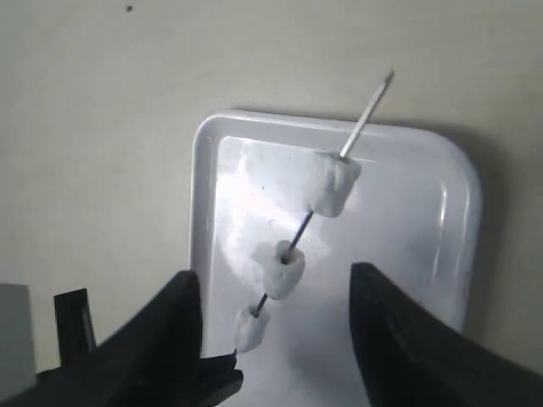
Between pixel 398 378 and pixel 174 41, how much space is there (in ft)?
0.98

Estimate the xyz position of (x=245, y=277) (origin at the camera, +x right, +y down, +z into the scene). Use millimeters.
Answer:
(-17, 65, 294)

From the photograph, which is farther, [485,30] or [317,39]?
[317,39]

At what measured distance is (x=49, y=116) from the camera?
0.48 meters

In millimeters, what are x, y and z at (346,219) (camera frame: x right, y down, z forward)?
(43, 19, 236)

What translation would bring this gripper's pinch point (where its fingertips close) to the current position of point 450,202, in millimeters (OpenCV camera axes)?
(82, -26, 75)

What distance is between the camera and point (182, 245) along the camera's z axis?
0.34 m

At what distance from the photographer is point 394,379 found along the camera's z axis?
0.08 m

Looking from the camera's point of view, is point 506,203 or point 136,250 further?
point 136,250

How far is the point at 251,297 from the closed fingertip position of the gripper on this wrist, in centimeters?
17.8

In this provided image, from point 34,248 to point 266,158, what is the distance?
0.42m

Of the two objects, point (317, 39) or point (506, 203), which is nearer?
point (506, 203)

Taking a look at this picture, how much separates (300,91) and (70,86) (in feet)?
0.97

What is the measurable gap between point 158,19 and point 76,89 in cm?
15.0

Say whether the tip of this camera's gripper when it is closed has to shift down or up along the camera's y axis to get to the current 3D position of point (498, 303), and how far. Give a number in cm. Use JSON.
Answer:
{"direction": "down", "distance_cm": 2.0}

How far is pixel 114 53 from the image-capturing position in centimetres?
37.8

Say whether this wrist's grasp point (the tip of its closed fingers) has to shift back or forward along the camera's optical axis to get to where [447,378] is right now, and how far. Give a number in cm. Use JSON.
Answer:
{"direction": "back", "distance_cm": 5.6}

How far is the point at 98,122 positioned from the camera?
40.8cm

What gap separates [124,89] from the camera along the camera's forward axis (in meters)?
0.37

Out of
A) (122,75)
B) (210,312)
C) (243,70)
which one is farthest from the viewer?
(122,75)

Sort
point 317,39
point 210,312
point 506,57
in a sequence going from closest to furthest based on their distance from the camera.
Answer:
point 506,57 → point 317,39 → point 210,312

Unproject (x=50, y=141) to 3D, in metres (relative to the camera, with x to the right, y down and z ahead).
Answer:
(-0.252, -0.051, 0.483)

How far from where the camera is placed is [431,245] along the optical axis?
0.21 m

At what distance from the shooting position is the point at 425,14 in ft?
0.66

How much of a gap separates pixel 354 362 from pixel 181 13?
26.7 centimetres

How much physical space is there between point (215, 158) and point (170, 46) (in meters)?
0.10

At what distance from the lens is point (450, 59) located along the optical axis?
196mm
